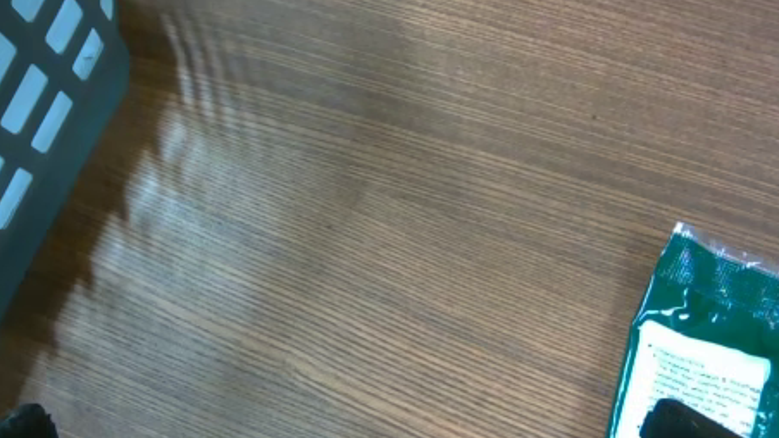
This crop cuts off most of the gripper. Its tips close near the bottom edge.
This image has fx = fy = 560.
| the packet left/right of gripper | Right |
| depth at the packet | 23.4 cm |
